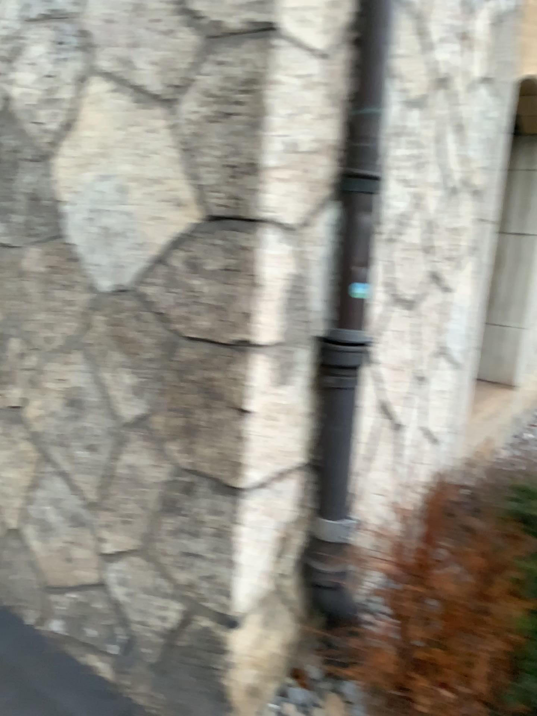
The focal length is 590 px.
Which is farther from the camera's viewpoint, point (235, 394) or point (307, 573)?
point (307, 573)

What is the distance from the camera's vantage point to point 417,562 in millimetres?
1822

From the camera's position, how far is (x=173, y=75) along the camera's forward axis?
1.55 m

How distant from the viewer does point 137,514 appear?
6.06ft

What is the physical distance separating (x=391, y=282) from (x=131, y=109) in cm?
96

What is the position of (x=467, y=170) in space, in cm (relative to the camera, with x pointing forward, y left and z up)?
(244, -83, 74)

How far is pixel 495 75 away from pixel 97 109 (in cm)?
172

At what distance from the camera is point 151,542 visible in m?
1.82

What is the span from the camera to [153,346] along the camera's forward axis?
1.71 metres

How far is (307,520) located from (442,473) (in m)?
1.21

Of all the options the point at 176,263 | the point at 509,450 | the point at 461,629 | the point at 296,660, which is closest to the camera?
the point at 176,263

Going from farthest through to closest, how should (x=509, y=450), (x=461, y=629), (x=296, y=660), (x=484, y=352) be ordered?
(x=484, y=352)
(x=509, y=450)
(x=296, y=660)
(x=461, y=629)

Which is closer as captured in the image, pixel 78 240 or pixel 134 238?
pixel 134 238

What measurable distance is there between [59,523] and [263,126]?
5.01 ft

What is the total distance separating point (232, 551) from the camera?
5.31 feet

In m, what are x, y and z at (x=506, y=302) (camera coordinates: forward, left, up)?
(4.39, -1.78, 0.36)

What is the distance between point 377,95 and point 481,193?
4.13ft

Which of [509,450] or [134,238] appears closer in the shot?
[134,238]

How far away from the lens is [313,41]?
1.38m

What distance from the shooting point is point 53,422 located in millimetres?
2057

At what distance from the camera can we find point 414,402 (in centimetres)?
236

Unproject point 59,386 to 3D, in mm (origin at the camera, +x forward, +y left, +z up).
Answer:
(2014, 712, -122)

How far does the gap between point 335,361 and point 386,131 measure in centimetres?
65
